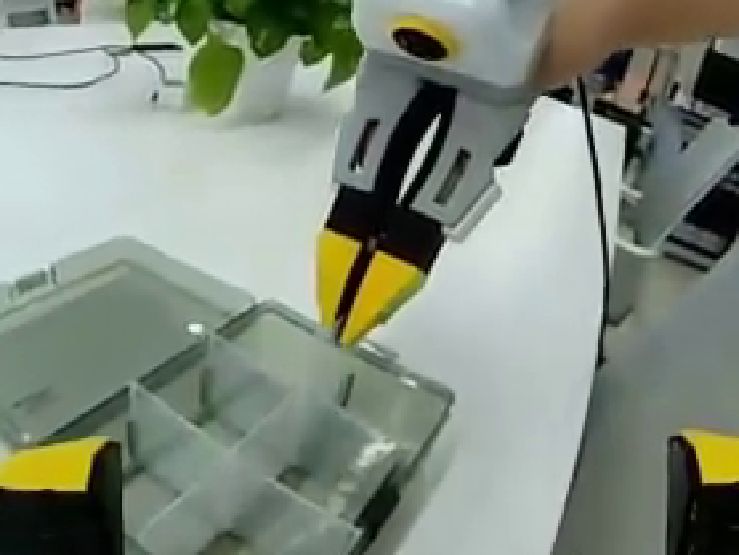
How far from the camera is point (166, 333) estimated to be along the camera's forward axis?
28.6 cm

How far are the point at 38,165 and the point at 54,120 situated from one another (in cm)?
13.2

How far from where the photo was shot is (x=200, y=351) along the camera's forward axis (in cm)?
26.2

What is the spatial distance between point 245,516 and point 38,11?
3064 millimetres

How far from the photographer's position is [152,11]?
1.918 feet

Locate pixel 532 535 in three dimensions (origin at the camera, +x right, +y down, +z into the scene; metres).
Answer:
(0.080, 0.133, 0.255)

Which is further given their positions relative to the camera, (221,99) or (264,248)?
(221,99)

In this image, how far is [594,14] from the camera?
0.243m

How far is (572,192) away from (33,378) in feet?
2.457

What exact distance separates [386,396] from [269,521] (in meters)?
0.095

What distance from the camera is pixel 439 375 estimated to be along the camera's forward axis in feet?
1.166

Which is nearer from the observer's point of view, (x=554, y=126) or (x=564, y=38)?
(x=564, y=38)

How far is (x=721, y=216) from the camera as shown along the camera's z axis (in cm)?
265.2

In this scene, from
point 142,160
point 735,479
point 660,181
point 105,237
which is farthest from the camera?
point 660,181

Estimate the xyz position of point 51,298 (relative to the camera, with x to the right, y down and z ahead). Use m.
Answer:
(-0.181, 0.018, 0.285)

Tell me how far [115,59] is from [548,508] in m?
0.930

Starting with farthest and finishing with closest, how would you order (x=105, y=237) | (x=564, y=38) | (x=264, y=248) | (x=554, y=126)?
1. (x=554, y=126)
2. (x=264, y=248)
3. (x=105, y=237)
4. (x=564, y=38)

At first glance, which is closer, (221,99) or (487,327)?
(487,327)

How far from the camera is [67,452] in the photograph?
9.0cm

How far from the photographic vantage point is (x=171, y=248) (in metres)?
0.406

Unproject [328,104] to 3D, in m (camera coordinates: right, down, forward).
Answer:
(-0.069, -0.281, 0.883)

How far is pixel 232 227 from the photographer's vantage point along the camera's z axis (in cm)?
45.6

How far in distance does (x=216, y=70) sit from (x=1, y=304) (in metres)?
0.443
